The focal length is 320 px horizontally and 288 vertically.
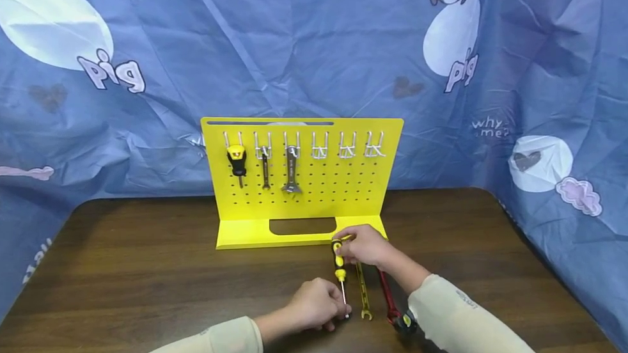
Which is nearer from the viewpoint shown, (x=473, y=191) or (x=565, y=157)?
(x=565, y=157)

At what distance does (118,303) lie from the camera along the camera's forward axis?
543 mm

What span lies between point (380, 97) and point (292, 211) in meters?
0.318

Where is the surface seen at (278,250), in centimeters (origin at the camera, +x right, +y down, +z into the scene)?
(-7.2, 16.7, 65.0)

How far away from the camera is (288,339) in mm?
522

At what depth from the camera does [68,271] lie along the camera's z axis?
1.919ft

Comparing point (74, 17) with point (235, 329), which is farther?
point (74, 17)

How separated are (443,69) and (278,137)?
1.031 feet

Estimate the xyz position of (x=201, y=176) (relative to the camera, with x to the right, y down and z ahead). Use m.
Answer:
(-0.230, 0.001, 0.667)

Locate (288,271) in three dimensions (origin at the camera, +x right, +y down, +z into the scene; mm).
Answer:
(-49, 205, 622)

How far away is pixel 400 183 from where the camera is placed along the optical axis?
808 millimetres

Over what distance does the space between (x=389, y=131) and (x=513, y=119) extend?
281 mm

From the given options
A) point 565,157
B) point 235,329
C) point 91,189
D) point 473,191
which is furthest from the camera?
point 473,191

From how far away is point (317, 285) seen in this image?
505 mm

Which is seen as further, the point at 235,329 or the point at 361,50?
the point at 361,50

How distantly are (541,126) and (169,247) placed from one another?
29.95 inches

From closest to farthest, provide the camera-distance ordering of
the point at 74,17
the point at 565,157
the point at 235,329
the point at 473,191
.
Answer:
the point at 235,329
the point at 74,17
the point at 565,157
the point at 473,191

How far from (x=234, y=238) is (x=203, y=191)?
0.137 meters

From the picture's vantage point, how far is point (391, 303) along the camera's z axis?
570mm

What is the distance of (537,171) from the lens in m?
0.626

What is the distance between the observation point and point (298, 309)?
45.8 centimetres

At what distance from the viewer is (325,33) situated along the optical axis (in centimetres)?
49.1

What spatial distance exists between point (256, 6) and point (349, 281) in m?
0.524
